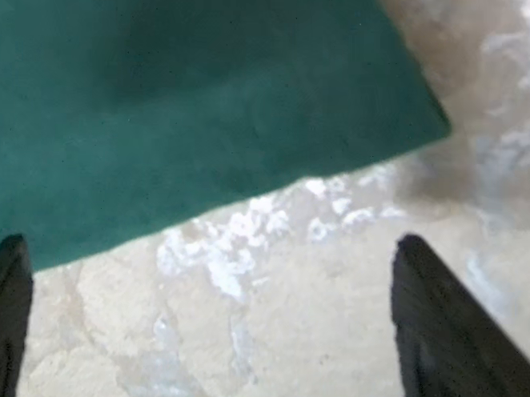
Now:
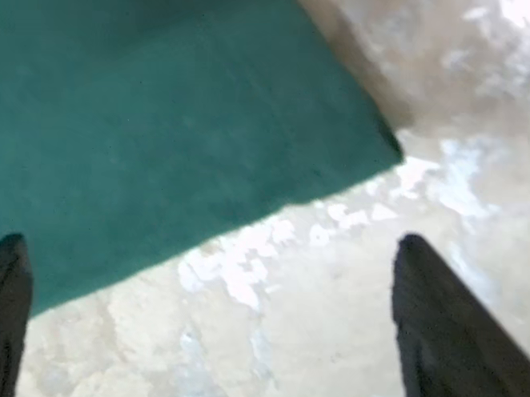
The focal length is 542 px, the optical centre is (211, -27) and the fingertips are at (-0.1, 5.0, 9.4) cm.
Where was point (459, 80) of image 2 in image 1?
[500, 68]
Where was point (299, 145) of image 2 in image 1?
[324, 109]
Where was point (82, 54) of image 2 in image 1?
out of view
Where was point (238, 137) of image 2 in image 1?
[251, 95]
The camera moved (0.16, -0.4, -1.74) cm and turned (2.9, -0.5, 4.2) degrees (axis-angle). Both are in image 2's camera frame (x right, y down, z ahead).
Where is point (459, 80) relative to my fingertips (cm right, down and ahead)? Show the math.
In image 1: (500, 68)
Lens distortion: small
With the camera's turn undone = (500, 68) rotated by (-2.9, 0.5, -4.2) degrees = (516, 75)
Shift in x = 516 - 459 = 57 px
Pixels from centre = 516 - 211 = 305 px
Depth = (focal length · move right - pixels from centre · move ahead) / shift = (542 · 0.16 - 305 · (-1.74)) / 57 = (86.72 - (-530.7)) / 57 = 617.42 / 57 = 10.8 cm
Right of the camera = (x - centre x) · depth / focal length = (459 - 211) · 10.8 / 542 = 4.9 cm
Down from the camera = (y - centre y) · depth / focal length = (80 - (-27)) · 10.8 / 542 = 2.1 cm
From the fingertips = (right, down, depth) - fingertips = (4.9, 2.1, 10.8) - (-0.1, 5.0, 9.4) = (5.0, -2.9, 1.4) cm
Is that point where the fingertips would close? no
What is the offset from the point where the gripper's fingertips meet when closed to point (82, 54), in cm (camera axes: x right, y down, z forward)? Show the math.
In image 1: out of view, so can't triangulate
Estimated depth ≈ 12.9 cm
Right of the camera = (x - centre x) · depth / focal length = (82 - 211) · 12.9 / 542 = -3.1 cm
Down from the camera = (y - centre y) · depth / focal length = (54 - (-27)) · 12.9 / 542 = 1.9 cm
From the fingertips = (right, down, depth) - fingertips = (-3.1, 1.9, 12.9) - (-0.1, 5.0, 9.4) = (-3.0, -3.1, 3.5) cm
Is that point where the fingertips would close? no
